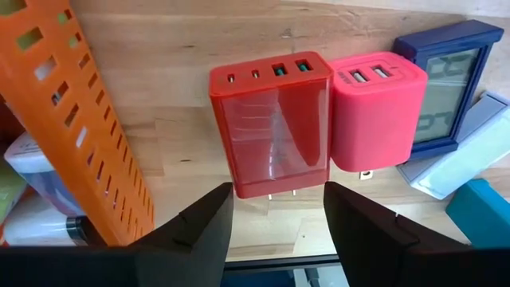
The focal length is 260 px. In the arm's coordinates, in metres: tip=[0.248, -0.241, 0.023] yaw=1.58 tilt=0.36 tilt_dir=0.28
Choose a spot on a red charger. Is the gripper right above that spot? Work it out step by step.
Red charger: pixel (271, 119)
Spot straight below the gripper: (279, 181)
Gap right in the picture ~ -0.004 m
Gap up in the picture ~ 0.030 m
Picture right, in the arm's axes = (cos(yaw), sin(yaw)) = (cos(1.58), sin(1.58)) = (-0.009, 1.000)
Picture up, in the arm's axes = (-sin(yaw), cos(yaw)) = (-1.000, -0.009)
Move = gap right * picture right + gap up * picture up = -0.004 * (-0.009, 1.000) + 0.030 * (-1.000, -0.009) = (-0.030, -0.004) m
New position = tip + move = (0.248, -0.241) + (-0.030, -0.004) = (0.218, -0.245) m
Length of the move = sqrt((-0.030)**2 + (-0.004)**2) = 0.030 m
Lined up (within 0.02 m)? 0.030 >= 0.02, so no
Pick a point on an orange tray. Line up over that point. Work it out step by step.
Orange tray: pixel (80, 119)
Spot straight below the gripper: (279, 181)
Gap right in the picture ~ -0.065 m
Gap up in the picture ~ 0.041 m
Picture right, in the arm's axes = (cos(yaw), sin(yaw)) = (cos(1.58), sin(1.58)) = (-0.009, 1.000)
Picture up, in the arm's axes = (-sin(yaw), cos(yaw)) = (-1.000, -0.009)
Move = gap right * picture right + gap up * picture up = -0.065 * (-0.009, 1.000) + 0.041 * (-1.000, -0.009) = (-0.040, -0.065) m
New position = tip + move = (0.248, -0.241) + (-0.040, -0.065) = (0.208, -0.306) m
Length of the move = sqrt((-0.040)**2 + (-0.065)**2) = 0.076 m
Lined up before the move (within 0.02 m)? 0.076 >= 0.02, so no
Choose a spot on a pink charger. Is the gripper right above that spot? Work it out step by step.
Pink charger: pixel (374, 112)
Spot straight below the gripper: (279, 181)
Gap right in the picture ~ 0.032 m
Gap up in the picture ~ 0.035 m
Picture right, in the arm's axes = (cos(yaw), sin(yaw)) = (cos(1.58), sin(1.58)) = (-0.009, 1.000)
Picture up, in the arm's axes = (-sin(yaw), cos(yaw)) = (-1.000, -0.009)
Move = gap right * picture right + gap up * picture up = 0.032 * (-0.009, 1.000) + 0.035 * (-1.000, -0.009) = (-0.035, 0.032) m
New position = tip + move = (0.248, -0.241) + (-0.035, 0.032) = (0.213, -0.209) m
Length of the move = sqrt((-0.035)**2 + 0.032**2) = 0.047 m
Lined up (within 0.02 m)? 0.047 >= 0.02, so no
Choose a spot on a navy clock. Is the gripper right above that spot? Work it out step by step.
Navy clock: pixel (450, 80)
Spot straight below the gripper: (279, 181)
Gap right in the picture ~ 0.075 m
Gap up in the picture ~ 0.035 m
Picture right, in the arm's axes = (cos(yaw), sin(yaw)) = (cos(1.58), sin(1.58)) = (-0.009, 1.000)
Picture up, in the arm's axes = (-sin(yaw), cos(yaw)) = (-1.000, -0.009)
Move = gap right * picture right + gap up * picture up = 0.075 * (-0.009, 1.000) + 0.035 * (-1.000, -0.009) = (-0.036, 0.075) m
New position = tip + move = (0.248, -0.241) + (-0.036, 0.075) = (0.212, -0.166) m
Length of the move = sqrt((-0.036)**2 + 0.075**2) = 0.083 m
Lined up (within 0.02 m)? 0.083 >= 0.02, so no
